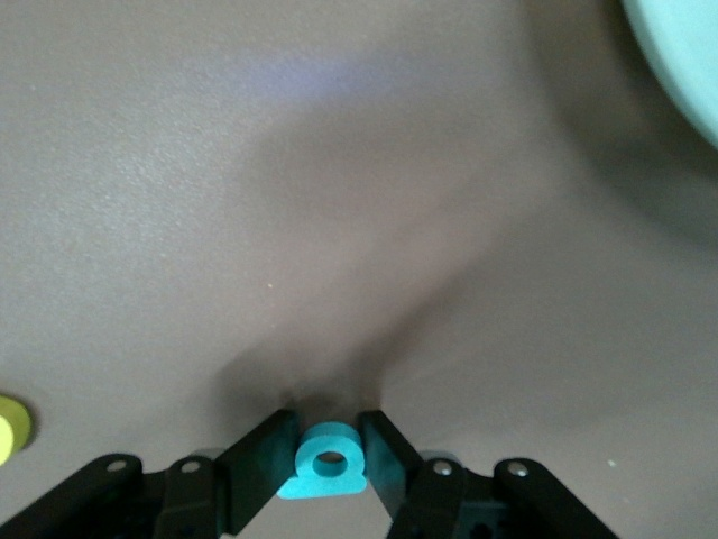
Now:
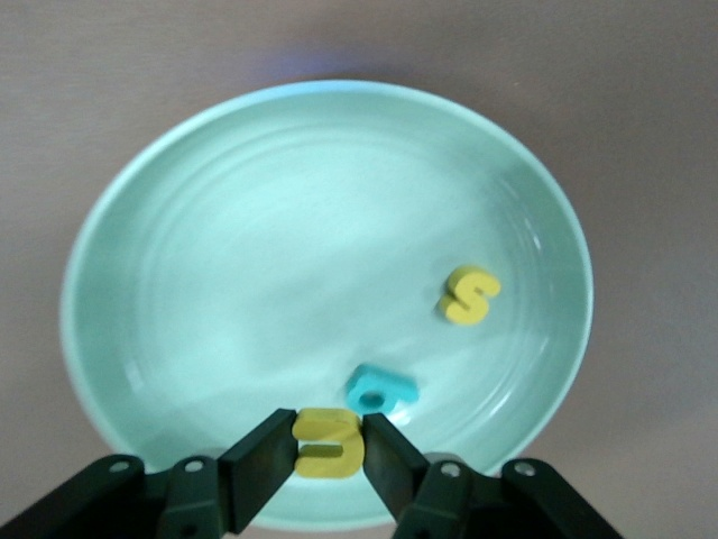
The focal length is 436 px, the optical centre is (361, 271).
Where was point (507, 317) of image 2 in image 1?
out of view
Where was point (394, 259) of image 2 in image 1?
out of view
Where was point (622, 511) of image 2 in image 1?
out of view
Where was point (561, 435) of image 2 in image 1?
out of view
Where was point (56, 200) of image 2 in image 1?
out of view
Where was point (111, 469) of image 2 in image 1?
on the gripper
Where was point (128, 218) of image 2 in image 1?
out of view
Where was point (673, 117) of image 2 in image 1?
out of view
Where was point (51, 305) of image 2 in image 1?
out of view
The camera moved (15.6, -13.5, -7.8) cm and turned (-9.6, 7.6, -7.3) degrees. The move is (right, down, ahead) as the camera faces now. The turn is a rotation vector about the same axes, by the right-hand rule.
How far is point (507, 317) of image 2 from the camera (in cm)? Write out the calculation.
Same point in image 1: out of view, so can't triangulate
Estimated depth ≈ 18.7 cm
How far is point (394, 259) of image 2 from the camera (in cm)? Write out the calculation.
Same point in image 1: out of view, so can't triangulate
Estimated depth ≈ 17.6 cm
